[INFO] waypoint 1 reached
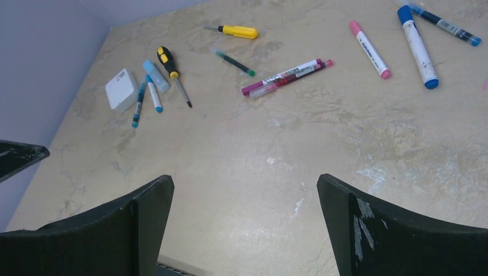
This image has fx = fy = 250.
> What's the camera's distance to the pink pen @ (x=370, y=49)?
Close to 0.364 meters.
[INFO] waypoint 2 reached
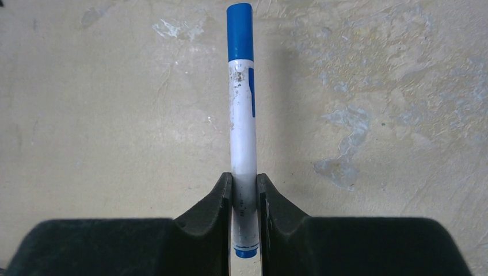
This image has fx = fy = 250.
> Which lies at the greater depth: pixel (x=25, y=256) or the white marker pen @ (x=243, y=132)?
The farther one is the white marker pen @ (x=243, y=132).
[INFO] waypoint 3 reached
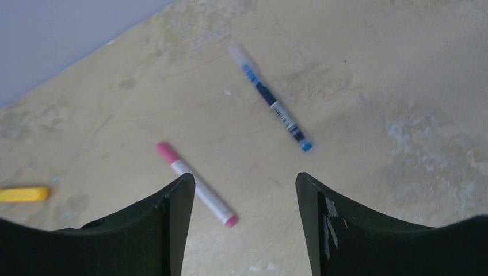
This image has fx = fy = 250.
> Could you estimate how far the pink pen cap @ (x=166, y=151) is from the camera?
The camera is 0.280 meters from the pink pen cap @ (x=166, y=151).
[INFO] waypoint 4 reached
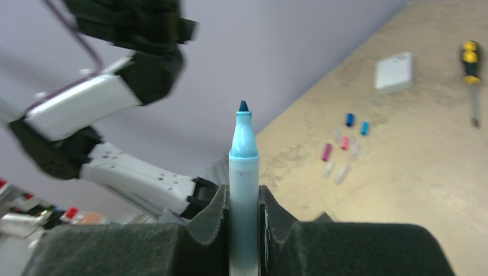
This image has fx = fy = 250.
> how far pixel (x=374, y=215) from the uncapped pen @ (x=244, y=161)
About 0.374 meters.
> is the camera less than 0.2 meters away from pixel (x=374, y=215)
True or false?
False
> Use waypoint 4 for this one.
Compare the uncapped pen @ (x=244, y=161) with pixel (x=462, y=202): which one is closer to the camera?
The uncapped pen @ (x=244, y=161) is closer to the camera.
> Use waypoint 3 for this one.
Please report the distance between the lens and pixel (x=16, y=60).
It's 0.309 meters away.
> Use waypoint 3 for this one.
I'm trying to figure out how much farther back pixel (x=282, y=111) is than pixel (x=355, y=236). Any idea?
0.185 meters, approximately.
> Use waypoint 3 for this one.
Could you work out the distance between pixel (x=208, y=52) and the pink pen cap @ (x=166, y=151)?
Looks like 0.125 meters.
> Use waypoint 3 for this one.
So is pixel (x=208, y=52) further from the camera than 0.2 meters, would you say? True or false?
True
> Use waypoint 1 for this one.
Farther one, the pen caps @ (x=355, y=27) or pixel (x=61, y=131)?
Pixel (x=61, y=131) lies farther out.
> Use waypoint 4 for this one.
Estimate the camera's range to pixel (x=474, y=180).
Roughly 0.347 meters from the viewpoint.
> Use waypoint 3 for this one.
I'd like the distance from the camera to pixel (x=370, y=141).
I'd estimate 0.235 meters.
